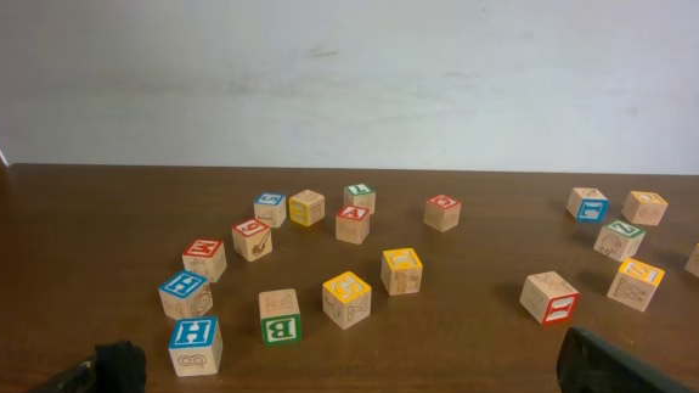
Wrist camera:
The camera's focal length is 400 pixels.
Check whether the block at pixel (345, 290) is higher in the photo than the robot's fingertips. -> Yes.
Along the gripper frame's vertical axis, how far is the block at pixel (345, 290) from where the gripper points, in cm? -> Move the gripper 12.5 centimetres down.
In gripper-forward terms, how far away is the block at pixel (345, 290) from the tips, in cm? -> 19.8 centimetres more.
